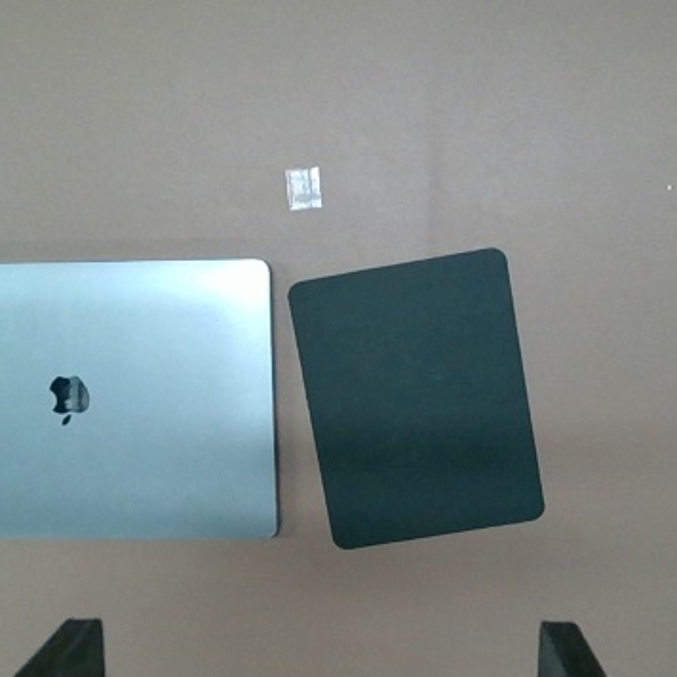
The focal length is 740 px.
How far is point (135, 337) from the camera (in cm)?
54.4
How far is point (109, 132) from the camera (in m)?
0.541
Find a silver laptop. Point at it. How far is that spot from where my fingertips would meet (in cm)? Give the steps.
Where the fingertips would meet: pixel (322, 638), depth ~ 16.4 cm
Silver laptop: pixel (82, 400), depth ~ 55.1 cm
Ahead = object depth - fingertip depth = 55.1 - 16.4 = 38.7 cm
Right of the fingertips ~ -20.4 cm
Down from the fingertips ~ -3.2 cm
Total distance = sqrt(ahead**2 + right**2 + down**2) = sqrt(38.7**2 + (-20.4)**2 + (-3.2)**2) = 43.9 cm
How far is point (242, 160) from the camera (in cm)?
53.9
